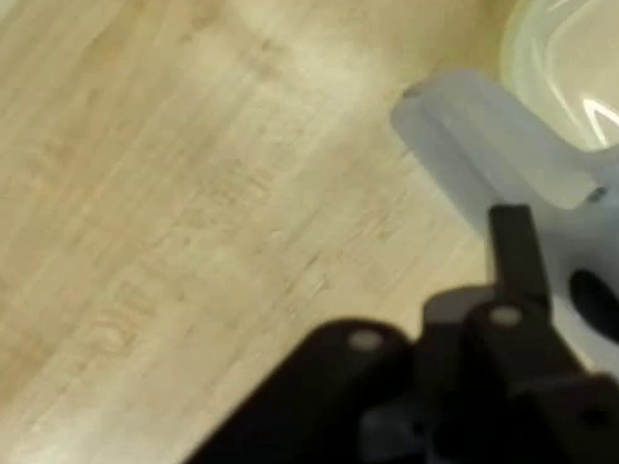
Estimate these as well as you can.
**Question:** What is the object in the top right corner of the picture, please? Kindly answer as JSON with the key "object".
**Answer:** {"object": "clear round container"}

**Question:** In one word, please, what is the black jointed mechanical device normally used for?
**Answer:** Gripping

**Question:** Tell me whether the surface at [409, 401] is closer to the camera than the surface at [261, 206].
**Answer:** Yes

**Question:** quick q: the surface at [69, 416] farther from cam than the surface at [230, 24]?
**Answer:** Yes

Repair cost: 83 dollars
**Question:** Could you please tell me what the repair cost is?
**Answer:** The repair cost is 83 dollars.

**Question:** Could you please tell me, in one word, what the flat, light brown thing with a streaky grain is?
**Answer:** Surface

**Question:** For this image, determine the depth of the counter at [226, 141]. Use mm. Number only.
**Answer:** 332

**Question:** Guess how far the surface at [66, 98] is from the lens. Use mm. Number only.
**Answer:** 333

